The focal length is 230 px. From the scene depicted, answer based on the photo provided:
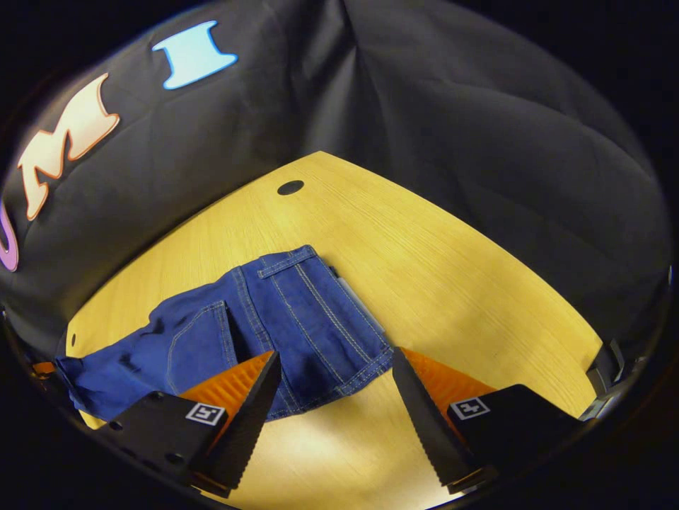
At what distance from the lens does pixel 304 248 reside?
0.24 metres

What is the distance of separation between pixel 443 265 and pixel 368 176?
26.2 centimetres

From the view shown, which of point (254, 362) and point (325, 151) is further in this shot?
point (325, 151)

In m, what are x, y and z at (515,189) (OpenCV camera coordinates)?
(0.447, -0.192, 0.426)

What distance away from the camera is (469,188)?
547mm

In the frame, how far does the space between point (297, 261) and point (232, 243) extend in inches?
6.90

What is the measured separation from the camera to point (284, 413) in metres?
0.14

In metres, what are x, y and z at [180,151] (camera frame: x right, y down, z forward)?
(-0.342, -0.259, 0.355)

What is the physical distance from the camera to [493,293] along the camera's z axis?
19.7 centimetres

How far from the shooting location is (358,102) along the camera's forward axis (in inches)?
20.88

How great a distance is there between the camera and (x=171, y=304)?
215 mm

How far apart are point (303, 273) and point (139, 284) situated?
0.40 metres

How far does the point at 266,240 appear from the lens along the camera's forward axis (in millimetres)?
333

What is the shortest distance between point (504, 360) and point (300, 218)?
0.35 meters

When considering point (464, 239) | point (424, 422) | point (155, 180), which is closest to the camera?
point (424, 422)

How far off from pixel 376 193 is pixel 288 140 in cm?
31.8

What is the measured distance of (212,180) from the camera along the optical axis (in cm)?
45.1

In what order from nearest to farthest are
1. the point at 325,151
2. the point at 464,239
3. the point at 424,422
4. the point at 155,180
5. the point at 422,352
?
the point at 424,422
the point at 422,352
the point at 464,239
the point at 155,180
the point at 325,151

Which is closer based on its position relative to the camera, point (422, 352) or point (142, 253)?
point (422, 352)

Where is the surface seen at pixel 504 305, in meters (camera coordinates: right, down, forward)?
(0.171, 0.057, 0.184)

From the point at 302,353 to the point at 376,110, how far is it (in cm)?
73.0

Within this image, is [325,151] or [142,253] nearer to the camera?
[142,253]

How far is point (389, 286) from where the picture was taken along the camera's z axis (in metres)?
0.23
